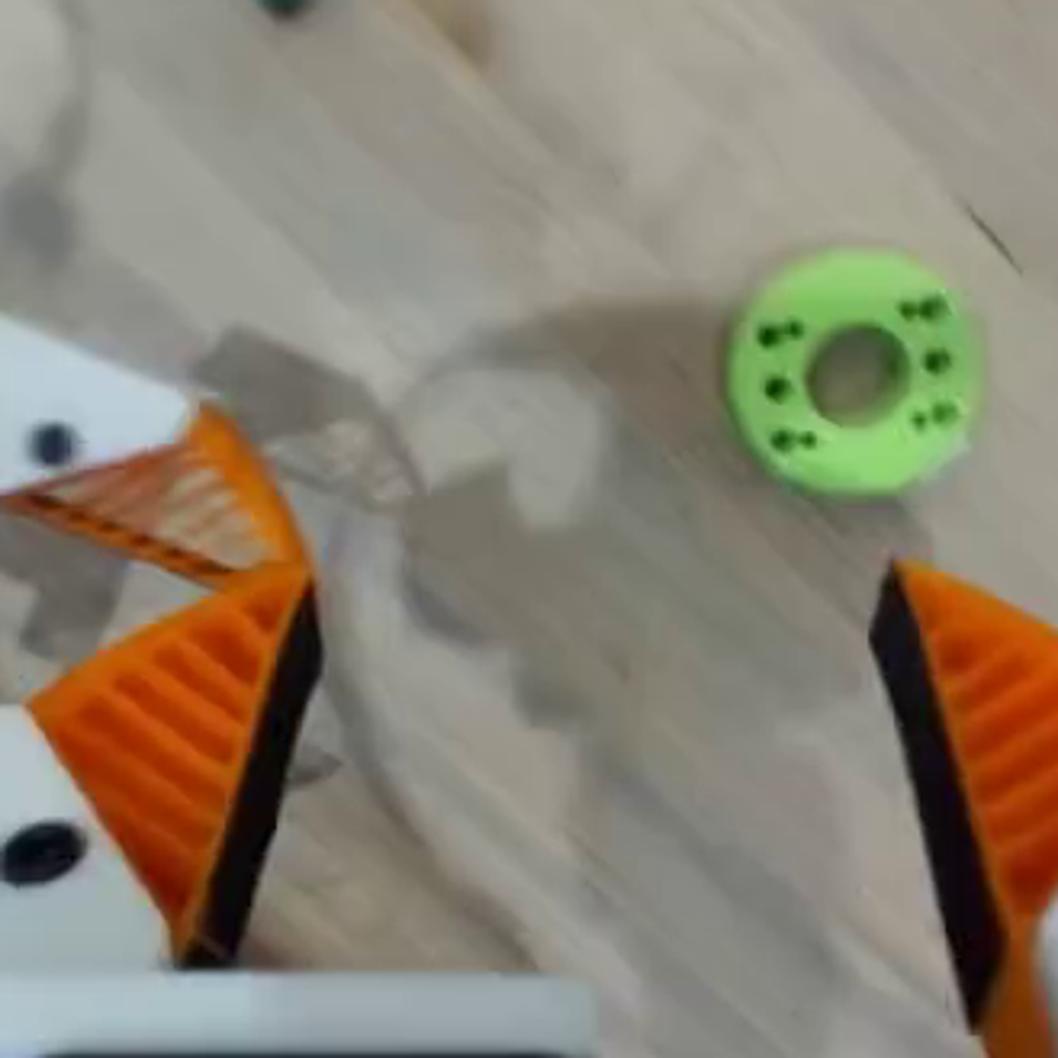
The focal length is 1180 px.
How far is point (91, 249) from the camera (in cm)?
42.8
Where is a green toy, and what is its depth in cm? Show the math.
Pixel: (863, 297)
Edge pixels: (728, 373), (982, 373)
Size in pixels = 982 − 728 = 254 px
True size ≈ 9.0 cm
Distance from the camera = focal length × true size / size in pixels = 1180 × 9.0 / 254 = 41.8 cm
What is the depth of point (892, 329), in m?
0.414
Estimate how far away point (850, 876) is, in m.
0.470
